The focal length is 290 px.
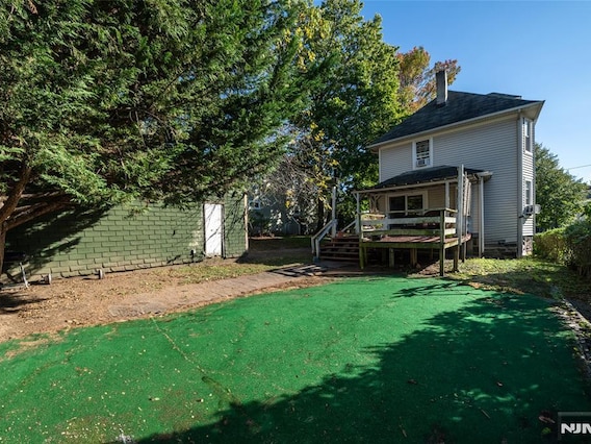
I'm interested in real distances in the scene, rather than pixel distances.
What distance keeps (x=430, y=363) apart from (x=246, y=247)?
32.8 feet

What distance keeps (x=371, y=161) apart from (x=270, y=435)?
1801 cm

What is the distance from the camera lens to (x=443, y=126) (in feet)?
42.3

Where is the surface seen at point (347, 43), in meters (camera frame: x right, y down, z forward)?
(3.23, -11.24, 18.58)

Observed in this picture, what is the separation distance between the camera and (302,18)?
13468 millimetres

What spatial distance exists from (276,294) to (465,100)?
1310 centimetres

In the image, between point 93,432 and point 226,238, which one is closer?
point 93,432

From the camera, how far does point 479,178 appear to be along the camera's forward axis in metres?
11.4

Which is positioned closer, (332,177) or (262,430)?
(262,430)

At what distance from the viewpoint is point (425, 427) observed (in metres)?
2.22

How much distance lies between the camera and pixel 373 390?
106 inches

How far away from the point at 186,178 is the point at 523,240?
498 inches

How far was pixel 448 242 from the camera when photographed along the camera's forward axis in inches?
334

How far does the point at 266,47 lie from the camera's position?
475 cm

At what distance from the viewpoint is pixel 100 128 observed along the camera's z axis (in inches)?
148

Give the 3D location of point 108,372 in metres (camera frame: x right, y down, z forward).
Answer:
(-1.97, 1.59, 3.07)

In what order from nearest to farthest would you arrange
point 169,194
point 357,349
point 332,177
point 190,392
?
1. point 190,392
2. point 357,349
3. point 169,194
4. point 332,177

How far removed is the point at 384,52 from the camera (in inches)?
768

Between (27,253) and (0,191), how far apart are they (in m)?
3.93

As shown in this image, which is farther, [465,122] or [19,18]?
[465,122]

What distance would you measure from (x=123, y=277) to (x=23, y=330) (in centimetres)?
410

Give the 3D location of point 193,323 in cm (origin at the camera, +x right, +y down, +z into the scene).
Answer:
(-160, 158, 457)

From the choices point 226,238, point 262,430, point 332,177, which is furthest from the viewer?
point 332,177
